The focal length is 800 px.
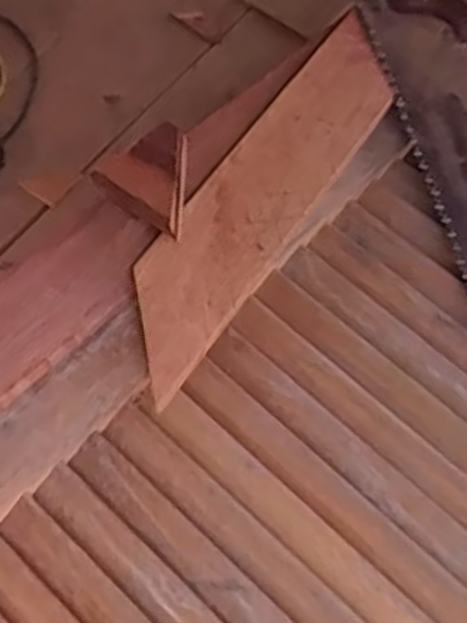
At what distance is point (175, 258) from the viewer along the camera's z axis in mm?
479

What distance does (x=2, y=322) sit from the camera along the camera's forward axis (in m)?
0.476

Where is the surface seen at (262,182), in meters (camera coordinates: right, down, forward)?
(0.018, -0.081, 0.501)

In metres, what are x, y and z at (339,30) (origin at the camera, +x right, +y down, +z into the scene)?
(0.073, -0.192, 0.546)

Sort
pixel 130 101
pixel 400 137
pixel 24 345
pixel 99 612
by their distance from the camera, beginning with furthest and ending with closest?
pixel 130 101
pixel 400 137
pixel 24 345
pixel 99 612

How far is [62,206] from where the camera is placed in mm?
1119

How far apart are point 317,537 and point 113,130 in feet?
3.049

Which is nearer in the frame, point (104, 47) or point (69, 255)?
point (69, 255)

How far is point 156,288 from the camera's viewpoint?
47.2 centimetres

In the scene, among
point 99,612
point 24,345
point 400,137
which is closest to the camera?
point 99,612

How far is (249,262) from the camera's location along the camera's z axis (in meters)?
0.478

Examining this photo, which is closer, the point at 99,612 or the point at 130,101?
the point at 99,612

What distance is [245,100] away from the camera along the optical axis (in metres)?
0.543

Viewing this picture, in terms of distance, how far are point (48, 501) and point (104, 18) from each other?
3.616 ft

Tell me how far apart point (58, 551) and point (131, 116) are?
0.917 meters

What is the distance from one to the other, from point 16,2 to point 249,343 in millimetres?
1111

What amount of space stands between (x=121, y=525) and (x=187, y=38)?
1026 millimetres

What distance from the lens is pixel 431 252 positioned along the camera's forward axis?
512 mm

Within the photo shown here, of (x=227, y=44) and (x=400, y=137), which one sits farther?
(x=227, y=44)

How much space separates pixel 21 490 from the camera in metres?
0.441

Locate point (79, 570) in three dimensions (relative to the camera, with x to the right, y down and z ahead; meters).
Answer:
(-0.082, 0.139, 0.428)

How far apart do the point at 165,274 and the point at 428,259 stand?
6.69 inches

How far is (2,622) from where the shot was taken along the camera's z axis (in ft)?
1.362
